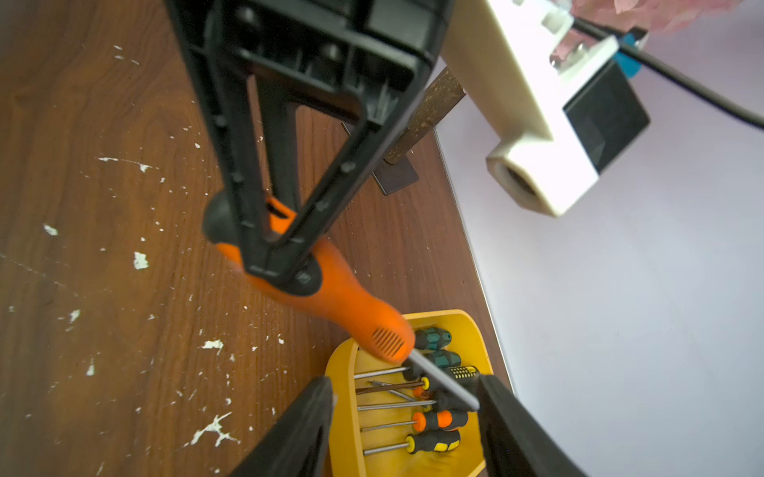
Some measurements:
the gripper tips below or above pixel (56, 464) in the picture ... above
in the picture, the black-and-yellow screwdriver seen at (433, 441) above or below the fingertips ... below
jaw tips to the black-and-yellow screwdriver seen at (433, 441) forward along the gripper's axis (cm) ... 13
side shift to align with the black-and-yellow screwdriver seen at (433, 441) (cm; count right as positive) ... +4
